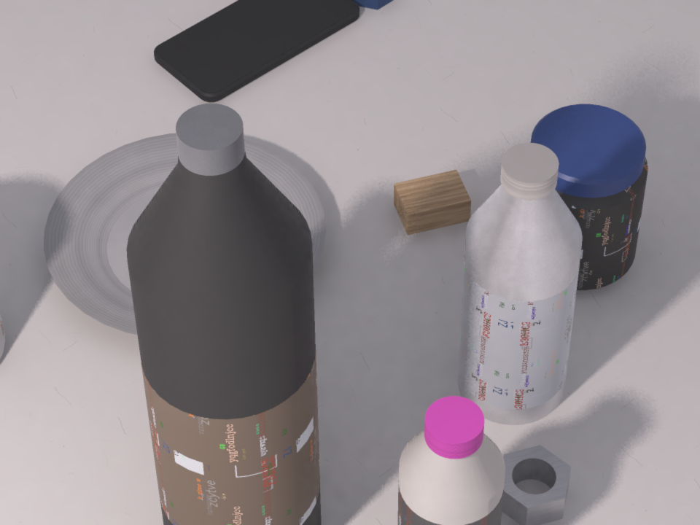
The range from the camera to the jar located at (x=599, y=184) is 1141 mm.
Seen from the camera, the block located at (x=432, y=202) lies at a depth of 1239 mm.
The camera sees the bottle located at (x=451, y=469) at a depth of 986 mm.
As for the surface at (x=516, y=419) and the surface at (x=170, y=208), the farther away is the surface at (x=516, y=419).
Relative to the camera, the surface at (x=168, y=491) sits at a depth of 1030 mm.
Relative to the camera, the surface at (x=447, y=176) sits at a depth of 1255 mm.
